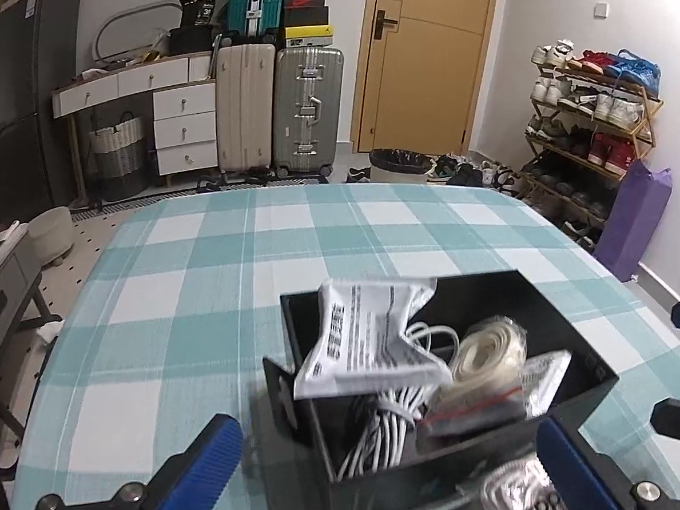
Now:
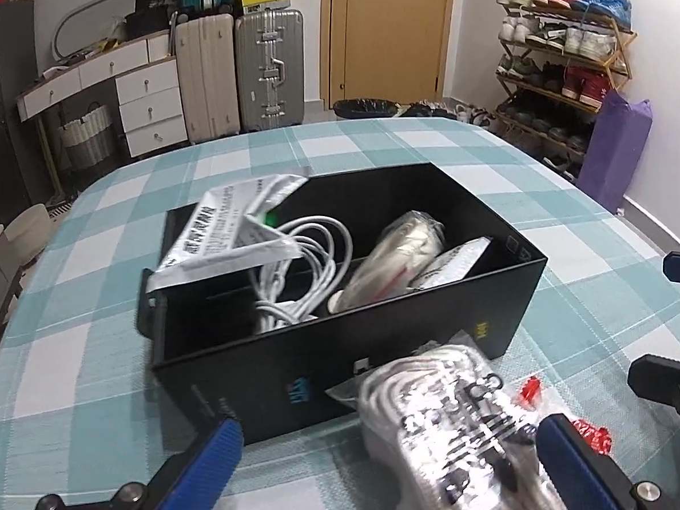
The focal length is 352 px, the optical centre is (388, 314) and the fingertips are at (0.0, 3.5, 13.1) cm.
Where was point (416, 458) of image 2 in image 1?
out of view
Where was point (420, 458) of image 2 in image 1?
out of view
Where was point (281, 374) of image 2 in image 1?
[421, 476]
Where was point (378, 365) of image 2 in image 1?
[495, 467]
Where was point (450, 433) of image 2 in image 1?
out of view
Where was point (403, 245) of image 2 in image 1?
[504, 356]
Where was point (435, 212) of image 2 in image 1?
[517, 317]
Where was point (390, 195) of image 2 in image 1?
[476, 294]
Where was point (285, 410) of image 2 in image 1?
[410, 500]
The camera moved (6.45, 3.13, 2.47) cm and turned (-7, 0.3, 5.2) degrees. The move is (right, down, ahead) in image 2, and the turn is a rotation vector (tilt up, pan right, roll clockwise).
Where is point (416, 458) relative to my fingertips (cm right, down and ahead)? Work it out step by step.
Same point in image 1: out of view, so can't triangulate
Depth by eye: about 11.6 cm
Right of the camera: about 1.0 cm
Down from the camera: about 5.1 cm
From the fingertips = (right, down, depth) - fingertips = (1.0, 5.1, 11.6) - (0.0, 3.5, 13.1) = (1.0, 1.6, -1.5) cm
Between the fingers? maybe
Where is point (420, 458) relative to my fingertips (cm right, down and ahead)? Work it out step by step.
Same point in image 1: out of view, so can't triangulate
Depth by eye: about 11.6 cm
Right of the camera: about 1.1 cm
Down from the camera: about 5.1 cm
From the fingertips = (right, down, depth) - fingertips = (1.1, 5.1, 11.6) - (0.0, 3.5, 13.1) = (1.1, 1.6, -1.5) cm
Between the fingers? maybe
